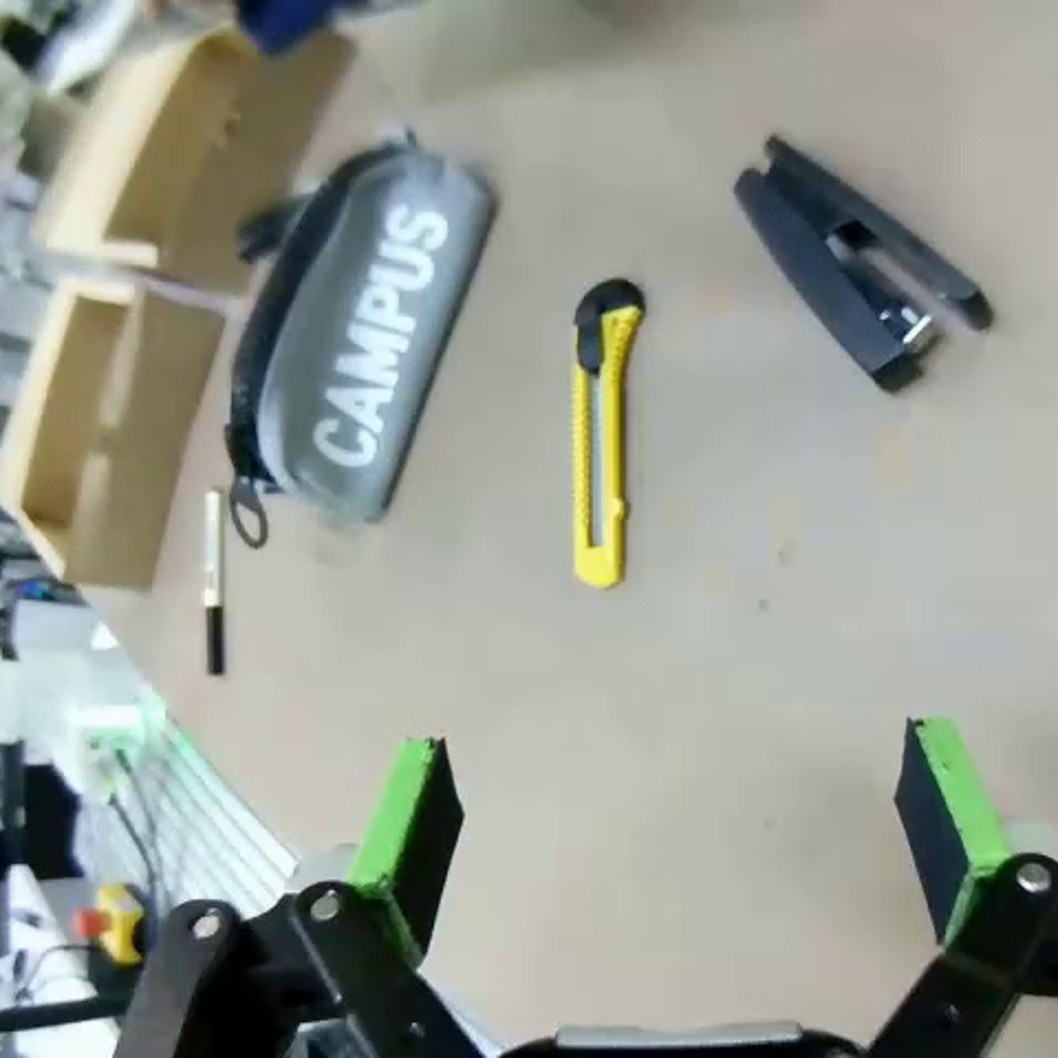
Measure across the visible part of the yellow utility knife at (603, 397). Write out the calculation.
True span ≈ 14.6 cm
Opposite edges: (589, 584), (613, 279)
Span in the image = √((613 - 589)² + (584 - 279)²) = 306 px
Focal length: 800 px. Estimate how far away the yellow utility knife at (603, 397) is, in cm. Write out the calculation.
Depth = focal length · true span / span in the image = 800 · 14.6 / 306 = 38.2 cm
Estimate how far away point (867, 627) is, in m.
0.299
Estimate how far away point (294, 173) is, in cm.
56.8
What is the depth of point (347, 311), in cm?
42.0
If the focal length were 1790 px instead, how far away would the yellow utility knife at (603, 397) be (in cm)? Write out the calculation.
Depth = focal length · true span / span in the image = 1790 · 14.6 / 306 = 85.4 cm
